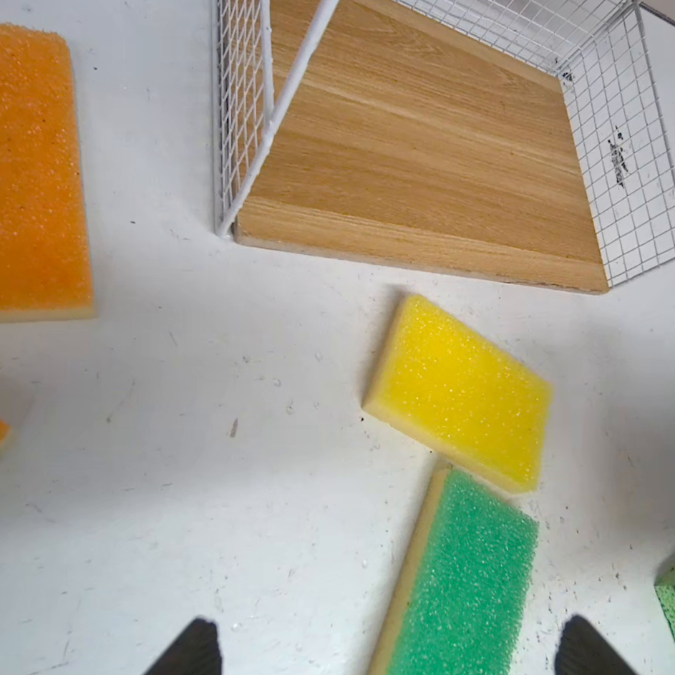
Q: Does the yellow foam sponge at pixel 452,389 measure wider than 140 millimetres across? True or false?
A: false
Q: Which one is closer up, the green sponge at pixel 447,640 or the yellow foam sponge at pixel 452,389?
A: the green sponge
